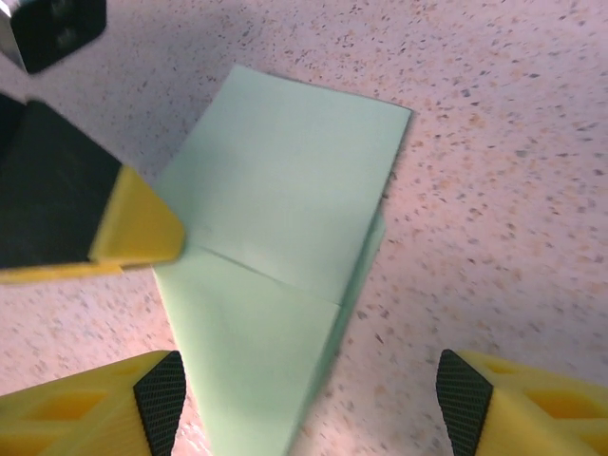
> How far is the surface at (x=489, y=114) to the surface at (x=190, y=301)?
Around 16.3 centimeters.
> the camera and the surface at (x=452, y=223) less than 6 centimeters apart? (Y/N)
N
> Could you figure out which of the surface at (x=228, y=47) and the surface at (x=7, y=279) is farther away?
The surface at (x=228, y=47) is deeper.
> The surface at (x=190, y=301) — depth?
It's roughly 17.7 centimeters from the lens.
